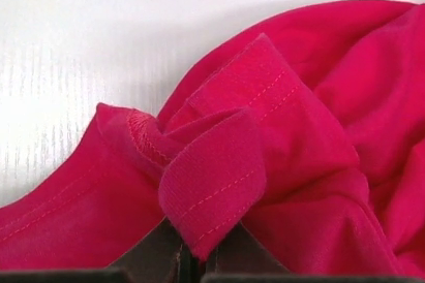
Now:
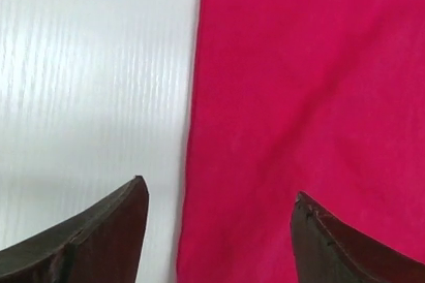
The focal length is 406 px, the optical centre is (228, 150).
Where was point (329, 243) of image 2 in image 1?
on the gripper
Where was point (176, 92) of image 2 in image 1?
hidden
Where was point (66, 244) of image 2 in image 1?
on the gripper
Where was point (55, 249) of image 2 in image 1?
on the gripper
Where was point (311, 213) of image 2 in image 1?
on the gripper
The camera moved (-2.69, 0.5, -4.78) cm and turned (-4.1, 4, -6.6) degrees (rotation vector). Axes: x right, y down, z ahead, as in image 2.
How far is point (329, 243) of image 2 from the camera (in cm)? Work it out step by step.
Same point in image 1: it moves with the camera, so can't triangulate
Depth by eye ≈ 9.4 cm
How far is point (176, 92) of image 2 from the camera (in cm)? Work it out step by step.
Same point in image 1: hidden, so can't triangulate
Depth by eye ≈ 24.4 cm
